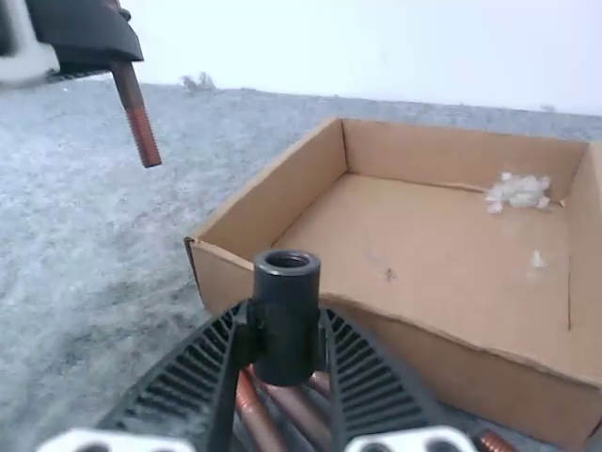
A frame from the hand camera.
Estimate the true distance between the black sleeve @ (285, 314) and the spot at (152, 349). about 3.9 inches
Let me check the distance from the spot at (47, 389) to the spot at (280, 319). about 4.8 inches
Which object has the greater depth, the black sleeve @ (285, 314) or the spot at (152, 349)? the spot at (152, 349)
What depth does the camera see the spot at (81, 397) at? about 6.6 inches
How much farther into the scene does the spot at (404, 133) lie than the spot at (497, 264)? about 2.3 inches
So how far away from us is the spot at (197, 378) in this picture? about 3.5 inches
What's the depth of the spot at (280, 319) in this frame? about 4.4 inches
